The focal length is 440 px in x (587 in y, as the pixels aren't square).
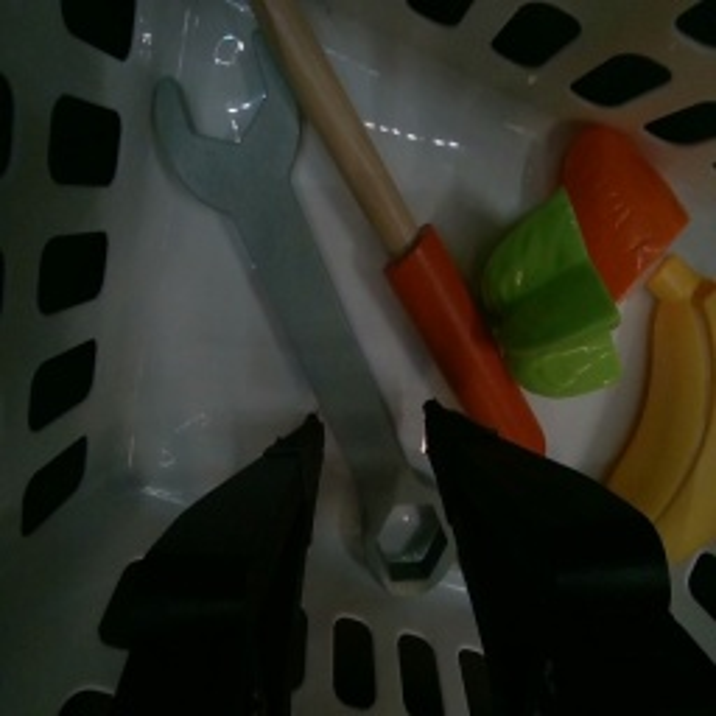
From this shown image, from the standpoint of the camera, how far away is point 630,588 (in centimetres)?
7.1

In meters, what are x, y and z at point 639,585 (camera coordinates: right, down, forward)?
(0.046, 0.028, 0.071)

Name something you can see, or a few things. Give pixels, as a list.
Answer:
- green-and-orange toy (574, 267)
- grey metal wrench (283, 267)
- banana (667, 451)
- white basket (85, 339)

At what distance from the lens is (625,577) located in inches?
2.80

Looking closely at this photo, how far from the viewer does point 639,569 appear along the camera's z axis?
0.071m

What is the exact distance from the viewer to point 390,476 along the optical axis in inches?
6.81

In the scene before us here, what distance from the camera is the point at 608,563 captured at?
7.1cm

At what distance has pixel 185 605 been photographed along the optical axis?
7.0cm

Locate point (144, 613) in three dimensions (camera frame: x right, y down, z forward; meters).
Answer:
(-0.034, 0.030, 0.069)

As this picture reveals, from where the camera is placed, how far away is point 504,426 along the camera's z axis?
0.157 meters

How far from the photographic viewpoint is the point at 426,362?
0.168 m
